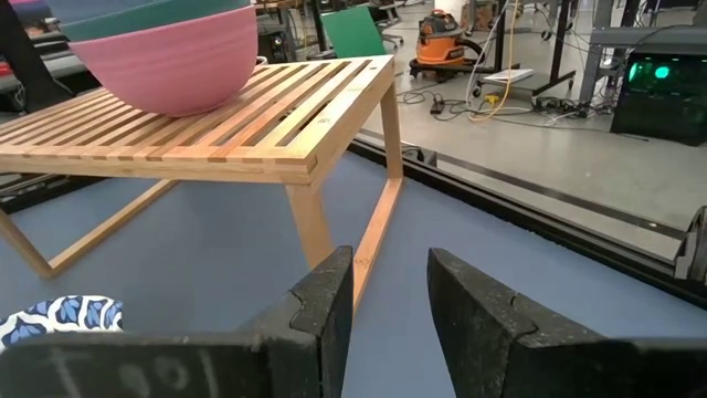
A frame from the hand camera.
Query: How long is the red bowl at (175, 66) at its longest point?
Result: I'd put the red bowl at (175, 66) at 12.4 cm.
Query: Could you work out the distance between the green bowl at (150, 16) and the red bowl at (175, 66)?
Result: Around 3.6 cm.
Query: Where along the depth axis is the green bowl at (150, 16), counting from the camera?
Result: Roughly 25.1 cm from the viewpoint.
